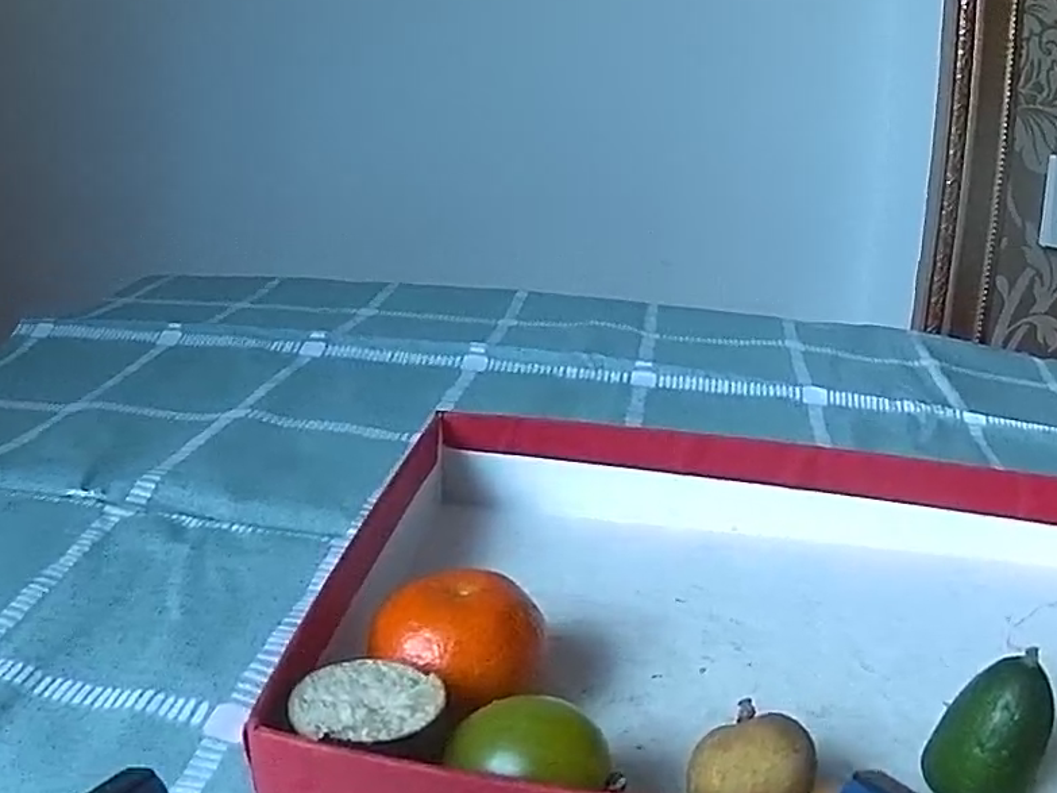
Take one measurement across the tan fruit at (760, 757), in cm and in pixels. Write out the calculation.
Actual span ≈ 2.8 cm
Edges: (692, 748), (817, 765)
Apparent span = √((817 − 692)² + (765 − 748)²) = 126 px
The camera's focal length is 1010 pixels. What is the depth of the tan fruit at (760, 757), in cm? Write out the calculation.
Depth = focal length × actual span ÷ apparent span = 1010 × 2.8 ÷ 126 = 22.4 cm
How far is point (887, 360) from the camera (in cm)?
58.8
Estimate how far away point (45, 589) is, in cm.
30.4
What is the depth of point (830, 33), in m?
0.79
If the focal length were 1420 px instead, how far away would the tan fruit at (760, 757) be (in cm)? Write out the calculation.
Depth = focal length × actual span ÷ apparent span = 1420 × 2.8 ÷ 126 = 31.6 cm
